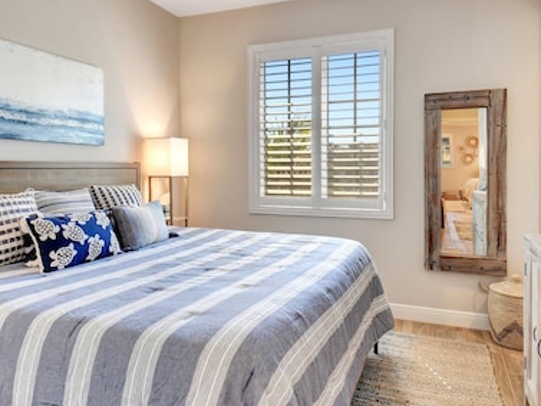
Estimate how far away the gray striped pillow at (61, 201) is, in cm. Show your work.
Endpoints: (36, 203), (92, 199)
Real size ≈ 35.2 cm
Size in pixels = √((92 − 36)² + (203 − 199)²) = 56 px
Focal length ≈ 430 px
Depth = focal length × real size ÷ size in pixels = 430 × 35.2 ÷ 56 = 270.3 cm
